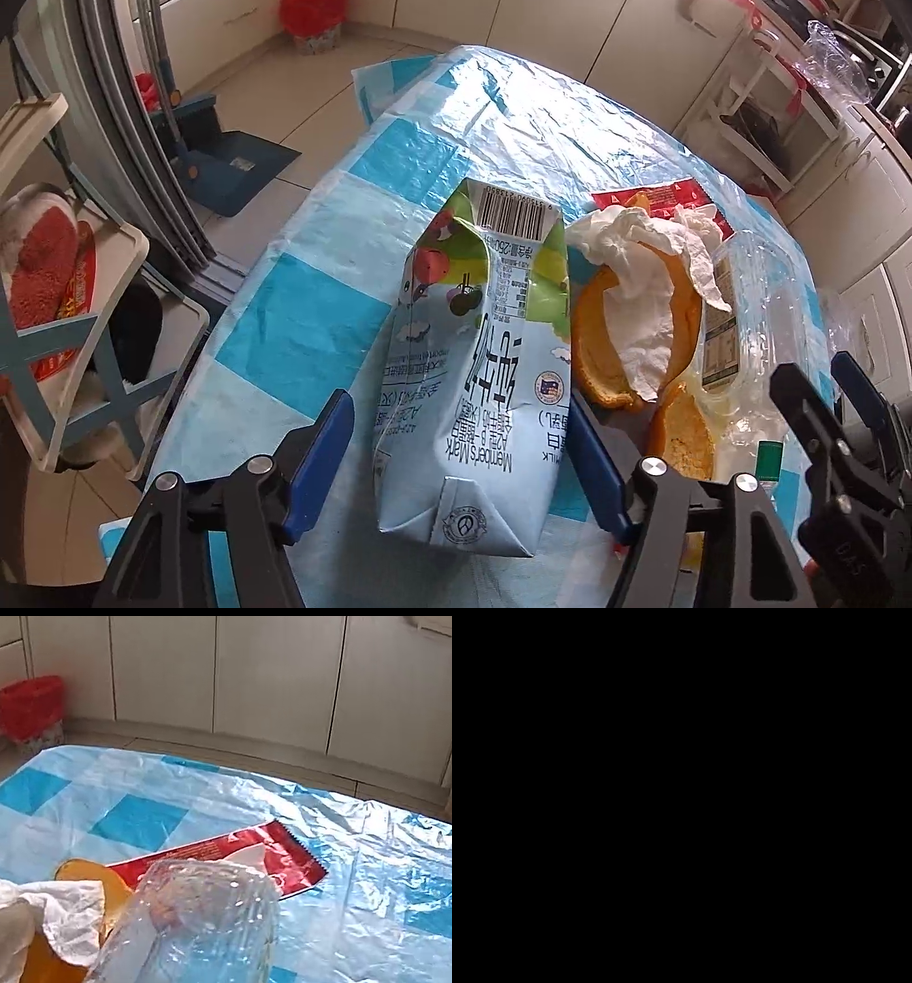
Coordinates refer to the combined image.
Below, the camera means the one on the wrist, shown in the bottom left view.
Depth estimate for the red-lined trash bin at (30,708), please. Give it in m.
1.266 metres.
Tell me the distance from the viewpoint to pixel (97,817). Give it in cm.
30.5 centimetres.
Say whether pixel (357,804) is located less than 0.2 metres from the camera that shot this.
Nope.
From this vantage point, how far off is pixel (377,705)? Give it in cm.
113.6 centimetres.
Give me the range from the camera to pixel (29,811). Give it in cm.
30.7 centimetres.
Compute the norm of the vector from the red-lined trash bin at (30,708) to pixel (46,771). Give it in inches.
41.9 inches.
